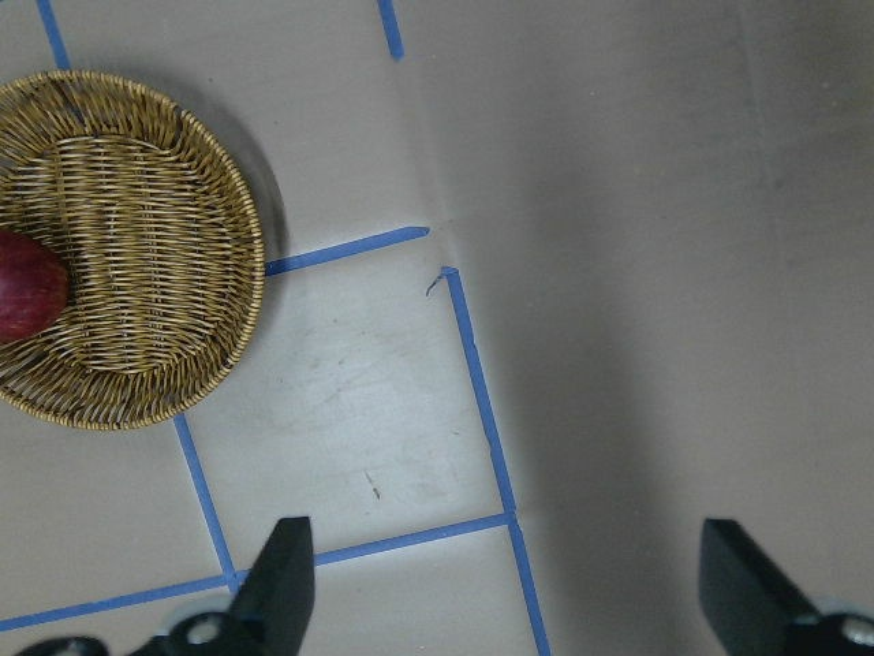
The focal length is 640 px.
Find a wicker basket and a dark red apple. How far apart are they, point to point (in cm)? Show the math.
Wicker basket: at (116, 178), depth ≈ 46.5 cm
Dark red apple: at (34, 283), depth ≈ 43.4 cm
Offset in the image plane ≈ 8.9 cm
Depth offset = 46.5 - 43.4 = 3.1 cm
Distance = √(offset in the image plane² + depth offset²) = √(8.9² + 3.1²) = 9.4 cm
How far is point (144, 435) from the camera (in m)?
0.51
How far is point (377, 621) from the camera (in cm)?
52.8
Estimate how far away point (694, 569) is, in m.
0.51
